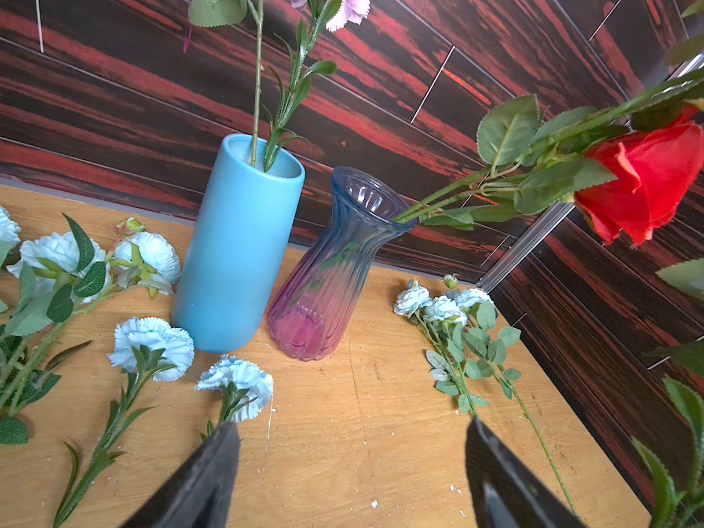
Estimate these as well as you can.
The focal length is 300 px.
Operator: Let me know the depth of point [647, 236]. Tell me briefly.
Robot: Around 18.4 cm.
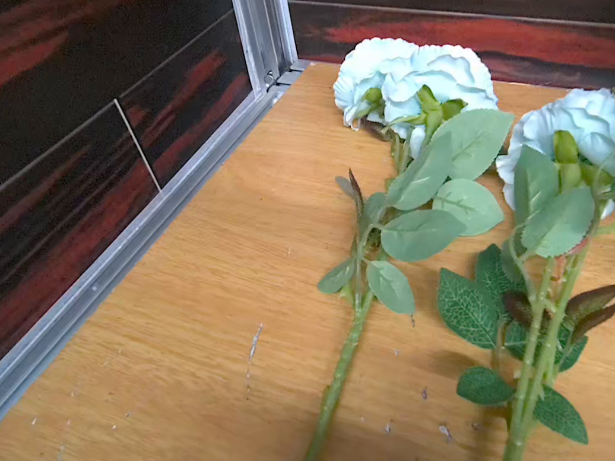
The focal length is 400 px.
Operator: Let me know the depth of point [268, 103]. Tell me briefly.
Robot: Around 41.0 cm.
